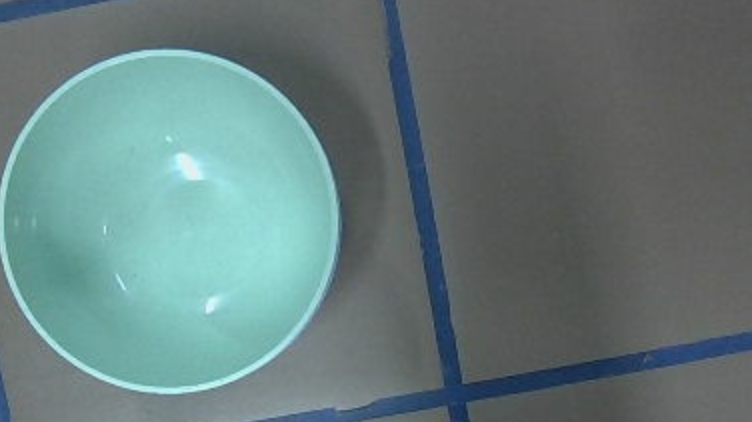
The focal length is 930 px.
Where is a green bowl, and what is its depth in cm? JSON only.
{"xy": [169, 209], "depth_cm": 47.4}
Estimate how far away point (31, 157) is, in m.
0.420
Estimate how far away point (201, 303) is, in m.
0.475
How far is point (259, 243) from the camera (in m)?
0.471
